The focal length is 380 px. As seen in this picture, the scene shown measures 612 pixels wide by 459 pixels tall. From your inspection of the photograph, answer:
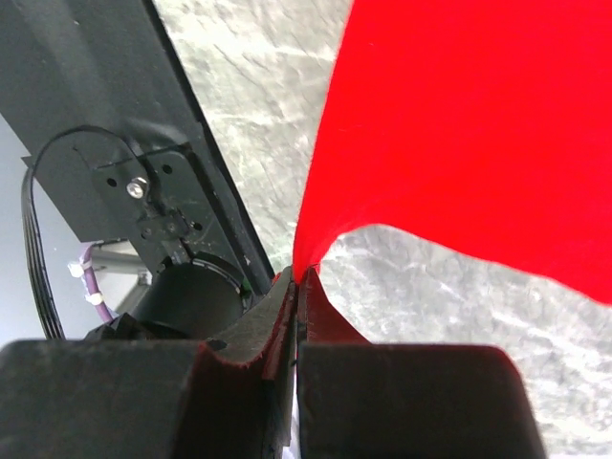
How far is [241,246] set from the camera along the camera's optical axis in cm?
25.1

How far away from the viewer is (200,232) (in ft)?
0.789

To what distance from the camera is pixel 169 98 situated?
0.198 m

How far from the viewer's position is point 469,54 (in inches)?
6.30

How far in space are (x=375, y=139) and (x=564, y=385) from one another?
249mm

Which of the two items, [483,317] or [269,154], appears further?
[483,317]

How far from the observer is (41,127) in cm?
21.7

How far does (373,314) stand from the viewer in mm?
268

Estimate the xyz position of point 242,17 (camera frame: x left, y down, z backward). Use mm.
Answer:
(33, -97, -172)

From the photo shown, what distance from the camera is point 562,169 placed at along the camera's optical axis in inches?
7.25

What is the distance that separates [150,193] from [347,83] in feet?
0.446

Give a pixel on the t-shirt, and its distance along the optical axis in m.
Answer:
(477, 124), 0.177 m

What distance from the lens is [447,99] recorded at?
17.2 centimetres

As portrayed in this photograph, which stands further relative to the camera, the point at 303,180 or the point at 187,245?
the point at 187,245

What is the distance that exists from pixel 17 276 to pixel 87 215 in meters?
0.117

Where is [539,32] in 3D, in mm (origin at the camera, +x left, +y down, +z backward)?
(-93, -80, -152)

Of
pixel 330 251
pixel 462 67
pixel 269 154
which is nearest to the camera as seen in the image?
pixel 462 67

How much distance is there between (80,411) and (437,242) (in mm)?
215
